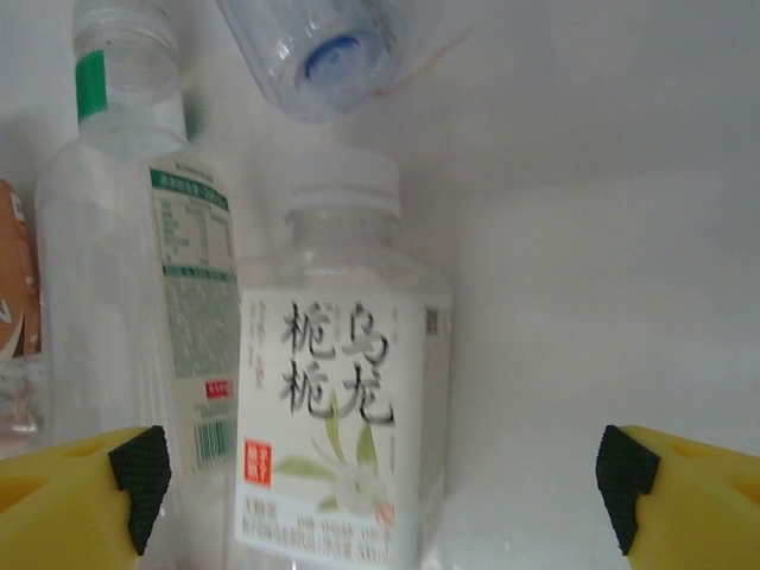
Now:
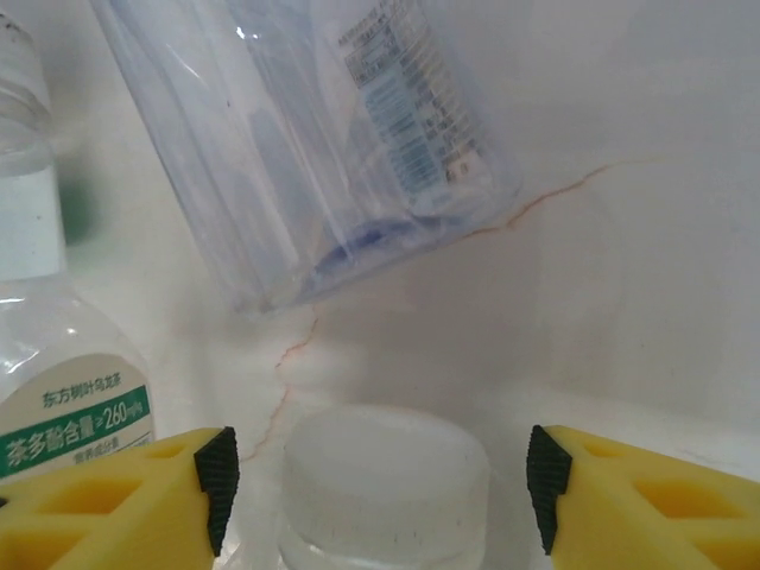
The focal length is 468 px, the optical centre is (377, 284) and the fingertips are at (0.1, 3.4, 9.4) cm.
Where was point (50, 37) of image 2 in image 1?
[181, 21]
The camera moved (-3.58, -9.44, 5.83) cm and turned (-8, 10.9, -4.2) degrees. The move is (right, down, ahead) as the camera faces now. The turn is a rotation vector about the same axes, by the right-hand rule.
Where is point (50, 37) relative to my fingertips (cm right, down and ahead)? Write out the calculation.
Match in image 1: (181, 21)
Lens distortion: small
Without the rotation = (181, 21) rotated by (8, -10.9, 4.2) degrees = (65, -131)
Disparity in y = -131 - 37 = -168 px
Pixels from centre = -131 - 284 = -415 px
Depth = (focal length * move down - pixels from centre * move ahead) / disparity = (468 * (-9.44) - (-415) * 5.83) / (-168) = (-4417.92 - (-2419.45)) / (-168) = -1998.47 / (-168) = 11.9 cm
Right of the camera = (x - centre x) * depth / focal length = (50 - 377) * 11.9 / 468 = -8.3 cm
Down from the camera = (y - centre y) * depth / focal length = (37 - 284) * 11.9 / 468 = -6.3 cm
From the fingertips = (right, down, depth) - fingertips = (-8.3, -6.3, 11.9) - (0.1, 3.4, 9.4) = (-8.4, -9.7, 2.5) cm
Between the fingers? no
